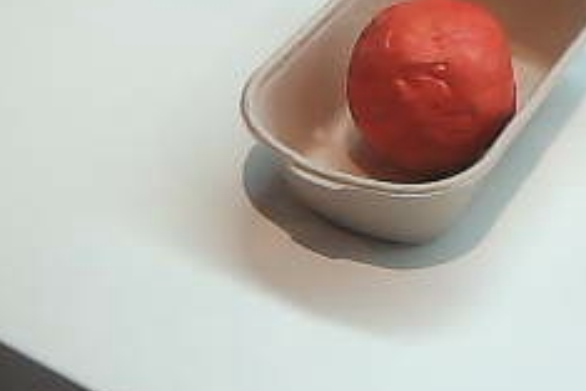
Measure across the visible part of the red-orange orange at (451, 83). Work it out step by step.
Actual size ≈ 7.0 cm
Opposite edges: (348, 103), (515, 72)
Size in the image = √((515 - 348)² + (103 - 72)²) = 170 px
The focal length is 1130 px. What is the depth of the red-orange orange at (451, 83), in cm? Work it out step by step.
Distance from the camera = focal length · actual size / size in the image = 1130 · 7.0 / 170 = 46.5 cm
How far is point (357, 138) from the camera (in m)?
0.518
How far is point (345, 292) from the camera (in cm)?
45.1
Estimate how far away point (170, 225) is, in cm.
48.3
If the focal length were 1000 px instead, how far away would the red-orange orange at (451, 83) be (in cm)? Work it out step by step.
Distance from the camera = focal length · actual size / size in the image = 1000 · 7.0 / 170 = 41.2 cm
